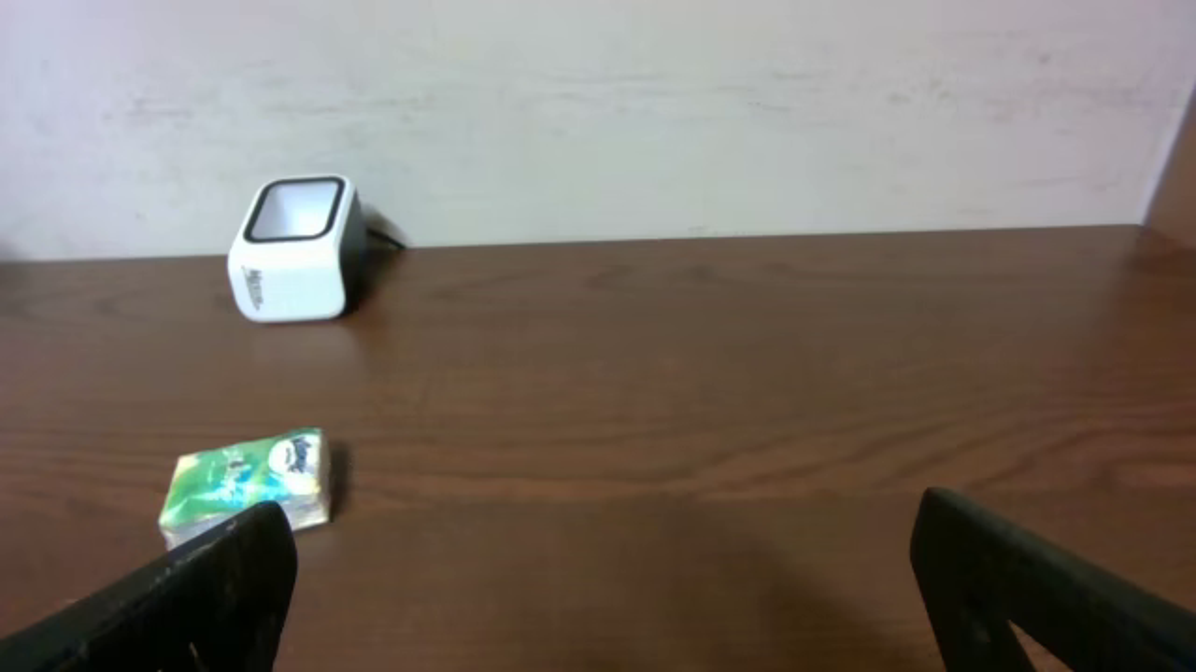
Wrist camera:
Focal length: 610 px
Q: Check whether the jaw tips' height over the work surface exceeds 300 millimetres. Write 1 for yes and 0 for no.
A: 0
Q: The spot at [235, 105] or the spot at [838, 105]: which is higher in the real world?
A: the spot at [235, 105]
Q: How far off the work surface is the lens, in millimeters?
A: about 239 millimetres
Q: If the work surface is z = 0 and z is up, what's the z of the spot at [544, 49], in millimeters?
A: about 178 millimetres
